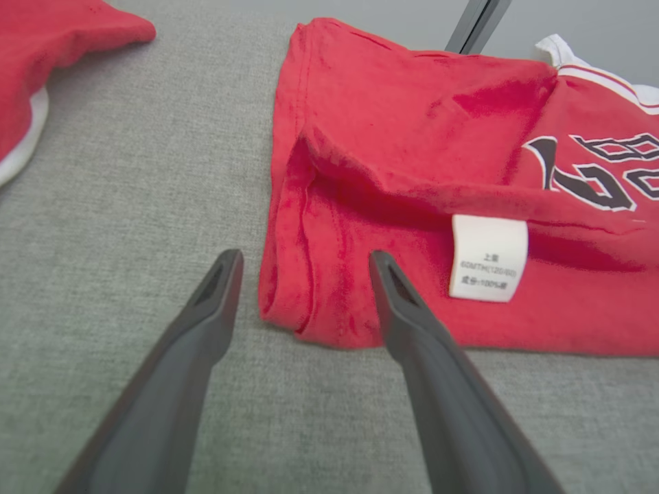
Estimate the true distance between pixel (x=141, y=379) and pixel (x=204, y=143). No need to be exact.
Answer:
12 cm
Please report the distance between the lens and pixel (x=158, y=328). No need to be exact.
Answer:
10 cm
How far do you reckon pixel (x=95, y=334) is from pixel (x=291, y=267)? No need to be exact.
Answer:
6 cm
